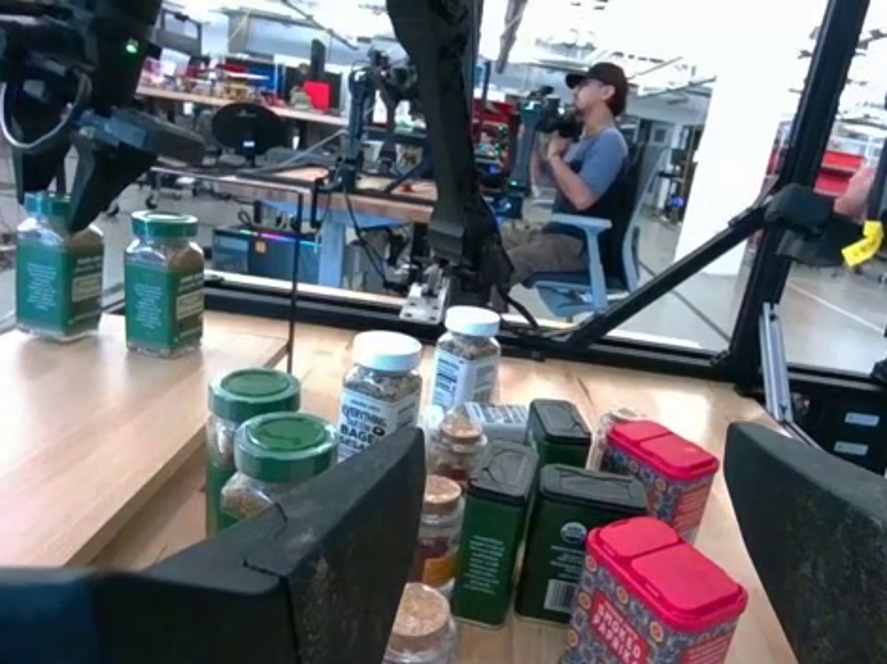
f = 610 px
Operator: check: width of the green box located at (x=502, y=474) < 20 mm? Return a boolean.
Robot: False
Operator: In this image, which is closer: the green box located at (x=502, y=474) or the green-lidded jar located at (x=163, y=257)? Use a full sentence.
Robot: Of the green-lidded jar located at (x=163, y=257) and the green box located at (x=502, y=474), the one nearer the lens is the green box.
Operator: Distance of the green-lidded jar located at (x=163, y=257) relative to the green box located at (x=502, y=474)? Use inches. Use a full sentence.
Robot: The green box located at (x=502, y=474) and the green-lidded jar located at (x=163, y=257) sit about 12.7 in from each other.
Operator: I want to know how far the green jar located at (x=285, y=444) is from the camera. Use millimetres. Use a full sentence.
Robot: The green jar located at (x=285, y=444) appears at a camera distance of 268 mm.
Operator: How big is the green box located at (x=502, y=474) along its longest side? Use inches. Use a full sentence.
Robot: At its longest, the green box located at (x=502, y=474) measures roughly 3.7 in.
